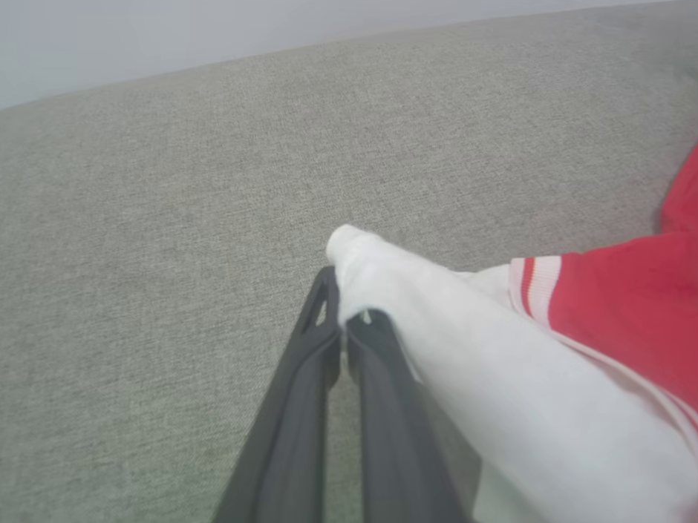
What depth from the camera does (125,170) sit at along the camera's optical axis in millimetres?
225

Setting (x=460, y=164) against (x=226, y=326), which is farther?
(x=460, y=164)

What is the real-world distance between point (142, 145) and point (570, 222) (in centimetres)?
26.2

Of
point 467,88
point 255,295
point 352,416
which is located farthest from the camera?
point 467,88

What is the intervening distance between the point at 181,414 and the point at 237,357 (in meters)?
0.028

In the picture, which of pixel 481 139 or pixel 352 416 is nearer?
pixel 352 416

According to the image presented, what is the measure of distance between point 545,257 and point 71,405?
0.202m

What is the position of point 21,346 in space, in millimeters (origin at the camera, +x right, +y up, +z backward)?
(-144, -38, -160)

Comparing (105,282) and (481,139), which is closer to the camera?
(105,282)

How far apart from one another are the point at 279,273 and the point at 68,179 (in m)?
0.162

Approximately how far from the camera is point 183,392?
145 mm

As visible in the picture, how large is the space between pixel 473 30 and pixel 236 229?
0.912 feet

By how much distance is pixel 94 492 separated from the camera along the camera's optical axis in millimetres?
128

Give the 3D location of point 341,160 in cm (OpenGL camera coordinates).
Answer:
(-0.4, 6.0, -21.3)

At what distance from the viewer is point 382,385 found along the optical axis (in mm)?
68

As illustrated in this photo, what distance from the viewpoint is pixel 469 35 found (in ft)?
0.987

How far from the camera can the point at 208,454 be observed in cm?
13.3

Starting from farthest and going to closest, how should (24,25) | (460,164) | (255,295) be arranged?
(24,25) → (460,164) → (255,295)

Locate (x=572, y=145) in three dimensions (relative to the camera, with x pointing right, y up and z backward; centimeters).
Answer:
(13.2, 6.9, -20.6)

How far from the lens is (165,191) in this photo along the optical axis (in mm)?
210

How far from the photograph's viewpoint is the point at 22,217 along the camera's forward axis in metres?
0.209

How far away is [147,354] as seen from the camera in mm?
154

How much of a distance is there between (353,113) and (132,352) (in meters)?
0.187
